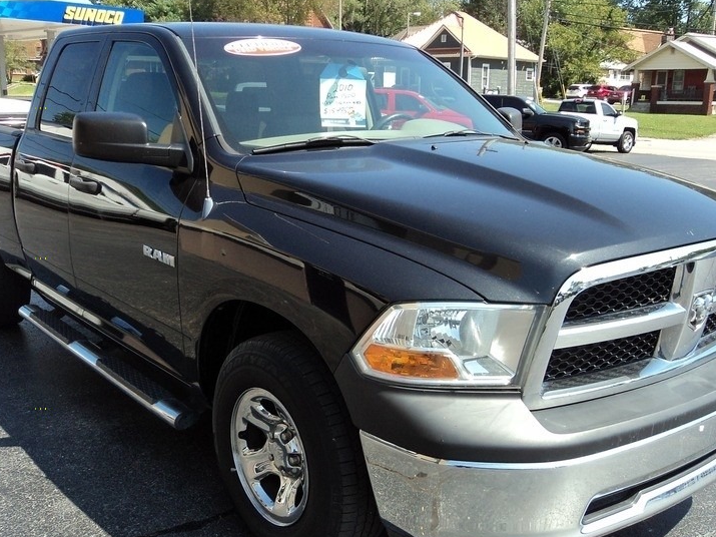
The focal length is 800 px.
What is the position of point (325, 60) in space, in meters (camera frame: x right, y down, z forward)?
(-0.15, -0.97, 3.76)

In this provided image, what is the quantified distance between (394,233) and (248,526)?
1287 mm

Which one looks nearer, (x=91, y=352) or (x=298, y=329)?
(x=298, y=329)

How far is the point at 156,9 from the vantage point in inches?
3024

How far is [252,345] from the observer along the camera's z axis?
2.75 m

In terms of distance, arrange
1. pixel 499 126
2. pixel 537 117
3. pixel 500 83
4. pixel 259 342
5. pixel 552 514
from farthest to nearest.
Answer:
pixel 500 83 > pixel 537 117 > pixel 499 126 > pixel 259 342 > pixel 552 514

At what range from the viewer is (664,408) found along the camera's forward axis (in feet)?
7.98

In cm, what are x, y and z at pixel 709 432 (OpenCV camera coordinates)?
(113, 53, 258)

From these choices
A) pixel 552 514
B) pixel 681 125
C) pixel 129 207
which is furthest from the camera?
pixel 681 125

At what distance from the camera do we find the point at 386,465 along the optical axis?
228cm

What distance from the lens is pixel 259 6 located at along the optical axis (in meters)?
54.0

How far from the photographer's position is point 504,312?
2237 millimetres

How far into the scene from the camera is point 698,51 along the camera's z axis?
5833 cm

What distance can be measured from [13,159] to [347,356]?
3.15m

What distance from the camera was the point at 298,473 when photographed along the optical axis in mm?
2719

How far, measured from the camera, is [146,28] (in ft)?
12.1

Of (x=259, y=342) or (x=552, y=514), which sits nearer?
(x=552, y=514)

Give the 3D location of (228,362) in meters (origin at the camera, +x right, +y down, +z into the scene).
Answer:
(-0.46, 0.34, 2.87)

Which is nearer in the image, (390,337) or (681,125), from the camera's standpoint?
(390,337)

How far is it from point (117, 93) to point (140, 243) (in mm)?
928

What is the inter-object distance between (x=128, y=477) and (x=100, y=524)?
0.41m

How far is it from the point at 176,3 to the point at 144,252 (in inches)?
3023

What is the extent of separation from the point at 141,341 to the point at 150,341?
0.11 meters
